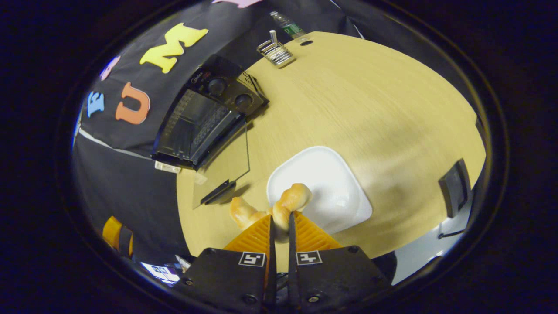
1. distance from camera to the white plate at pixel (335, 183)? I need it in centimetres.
19 cm
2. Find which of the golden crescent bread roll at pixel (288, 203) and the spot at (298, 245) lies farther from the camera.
The golden crescent bread roll at pixel (288, 203)
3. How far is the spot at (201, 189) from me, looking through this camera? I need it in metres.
0.42 m
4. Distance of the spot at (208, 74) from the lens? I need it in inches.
7 in
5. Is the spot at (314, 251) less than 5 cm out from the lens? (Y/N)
N
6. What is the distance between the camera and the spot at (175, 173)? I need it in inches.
29 in
